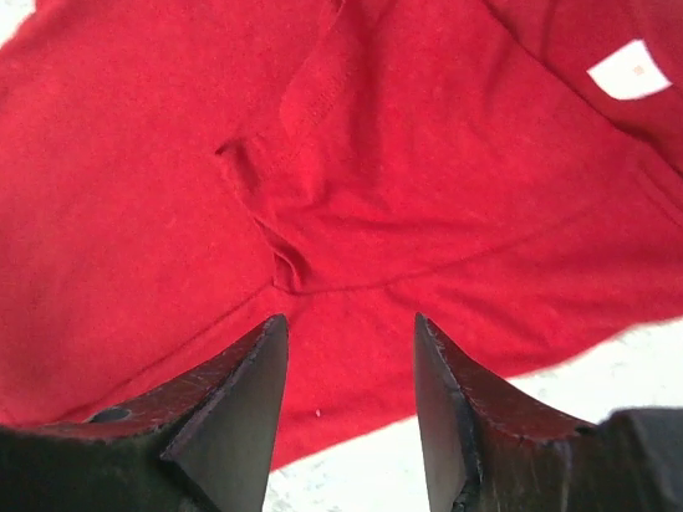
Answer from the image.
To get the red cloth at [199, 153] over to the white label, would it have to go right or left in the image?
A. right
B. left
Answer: A.
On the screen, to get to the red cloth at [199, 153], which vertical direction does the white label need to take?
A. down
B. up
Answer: A.
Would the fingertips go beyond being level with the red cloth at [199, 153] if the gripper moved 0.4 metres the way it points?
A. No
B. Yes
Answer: B.
